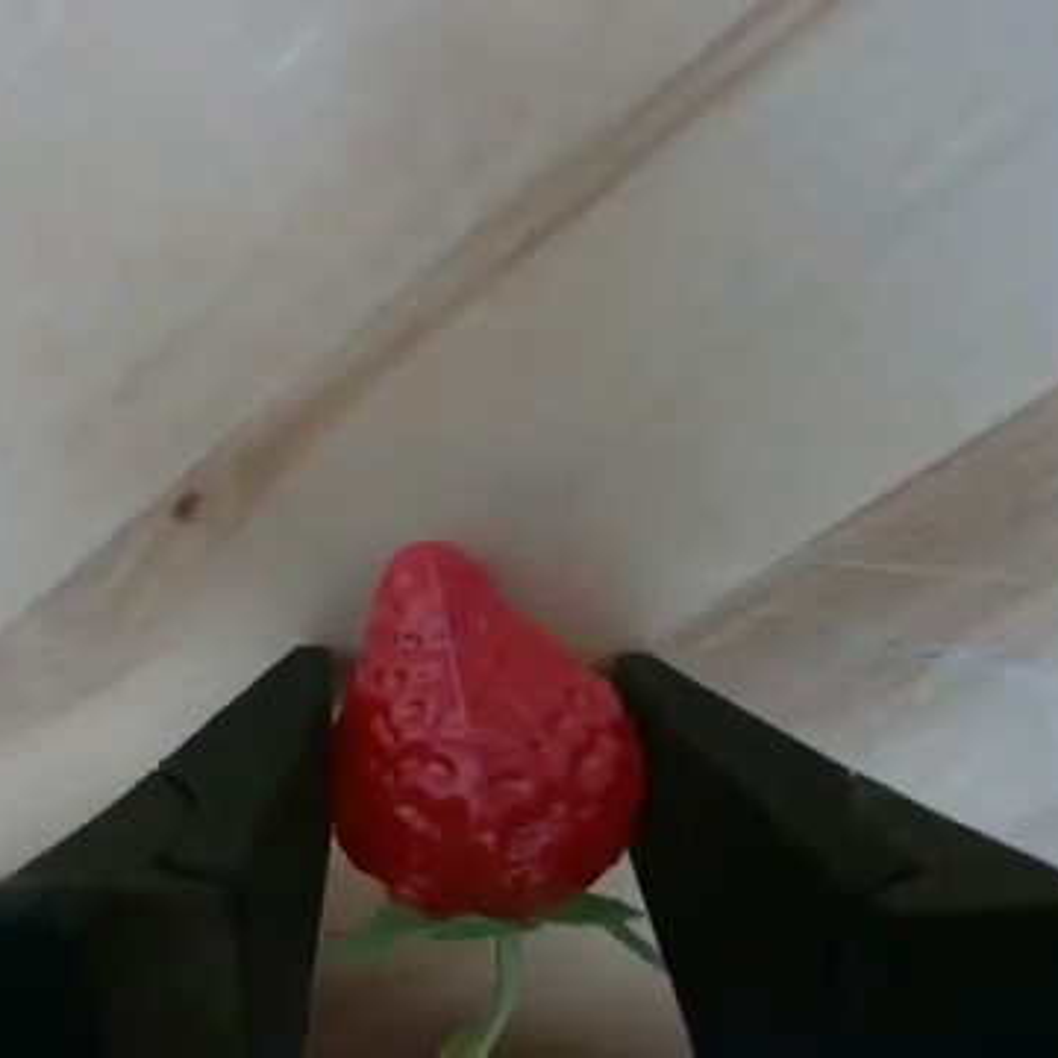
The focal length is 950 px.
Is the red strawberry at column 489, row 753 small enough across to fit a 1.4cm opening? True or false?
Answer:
False.
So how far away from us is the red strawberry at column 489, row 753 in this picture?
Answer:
8.0cm.
